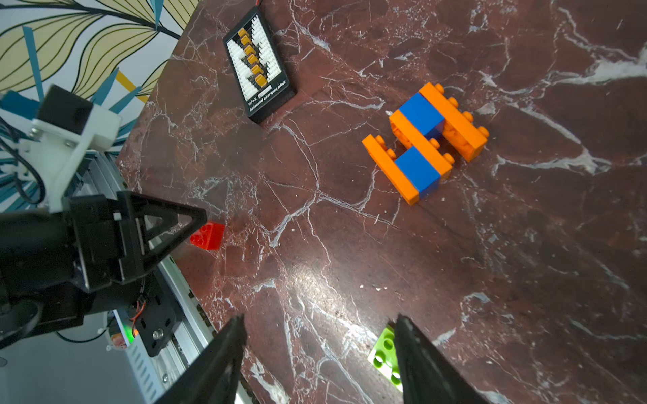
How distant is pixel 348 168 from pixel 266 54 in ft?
0.593

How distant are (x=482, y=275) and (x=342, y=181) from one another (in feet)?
0.458

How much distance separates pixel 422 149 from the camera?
17.9cm

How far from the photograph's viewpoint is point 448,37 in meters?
0.216

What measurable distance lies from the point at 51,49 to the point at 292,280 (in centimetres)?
51.7

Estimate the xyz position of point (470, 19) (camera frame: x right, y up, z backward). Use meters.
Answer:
(0.142, 0.154, -0.210)

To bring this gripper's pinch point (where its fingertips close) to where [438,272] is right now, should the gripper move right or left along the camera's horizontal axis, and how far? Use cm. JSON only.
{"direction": "right", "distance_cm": 9.9}

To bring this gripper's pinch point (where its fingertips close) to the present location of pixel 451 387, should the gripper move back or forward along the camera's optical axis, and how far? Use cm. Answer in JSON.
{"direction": "back", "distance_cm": 3.5}

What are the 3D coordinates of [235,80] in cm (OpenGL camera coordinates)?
(-12.1, 16.1, -33.3)

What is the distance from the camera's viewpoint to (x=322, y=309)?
22.5 centimetres

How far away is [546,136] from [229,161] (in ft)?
1.071

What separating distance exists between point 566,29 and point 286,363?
14.39 inches

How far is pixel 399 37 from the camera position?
236 millimetres

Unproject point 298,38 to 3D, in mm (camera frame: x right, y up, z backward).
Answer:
(-26, 193, -295)

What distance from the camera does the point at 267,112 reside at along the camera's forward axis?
0.943 ft

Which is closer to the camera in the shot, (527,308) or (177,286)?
(527,308)

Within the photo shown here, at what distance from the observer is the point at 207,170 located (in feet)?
1.074

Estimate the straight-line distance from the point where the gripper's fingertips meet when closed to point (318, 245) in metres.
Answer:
0.143

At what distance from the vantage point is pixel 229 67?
13.50 inches

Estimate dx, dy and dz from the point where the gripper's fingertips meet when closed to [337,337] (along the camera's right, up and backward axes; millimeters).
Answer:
(18, -73, -120)

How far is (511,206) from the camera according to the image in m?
0.176

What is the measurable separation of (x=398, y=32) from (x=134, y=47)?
486 mm

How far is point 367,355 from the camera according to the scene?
20.2 centimetres

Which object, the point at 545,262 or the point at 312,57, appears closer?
the point at 545,262

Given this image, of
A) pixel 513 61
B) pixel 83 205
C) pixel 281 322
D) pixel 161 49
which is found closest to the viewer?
pixel 83 205

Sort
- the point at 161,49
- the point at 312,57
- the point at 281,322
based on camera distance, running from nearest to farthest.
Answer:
the point at 281,322 → the point at 312,57 → the point at 161,49

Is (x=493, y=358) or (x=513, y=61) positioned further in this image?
(x=513, y=61)
